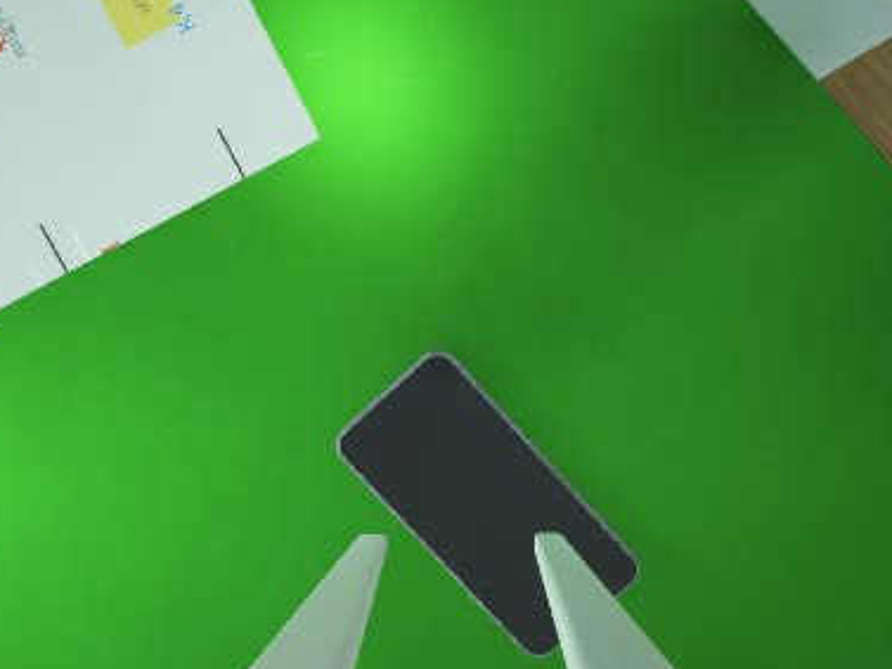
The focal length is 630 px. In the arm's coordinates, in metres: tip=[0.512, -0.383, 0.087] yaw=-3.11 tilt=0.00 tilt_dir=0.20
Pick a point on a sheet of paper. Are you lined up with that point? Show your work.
Sheet of paper: at (39, 98)
Going straight down, the gripper lands at: (461, 409)
Gap right in the image ~ -0.184 m
Gap up in the image ~ 0.138 m
Image right, in the arm's axes = (cos(yaw), sin(yaw)) = (cos(-3.11), sin(-3.11)) = (-1.000, -0.032)
Image up, in the arm's axes = (-sin(yaw), cos(yaw)) = (0.032, -1.000)
Move = gap right * image right + gap up * image up = -0.184 * (-1.000, -0.032) + 0.138 * (0.032, -1.000) = (0.188, -0.132) m
Target = tip + move = (0.512, -0.383) + (0.188, -0.132) = (0.700, -0.515) m
Distance to move = sqrt(0.188**2 + (-0.132)**2) = 0.230 m
Lined up (within 0.02 m)? 0.230 >= 0.02, so no
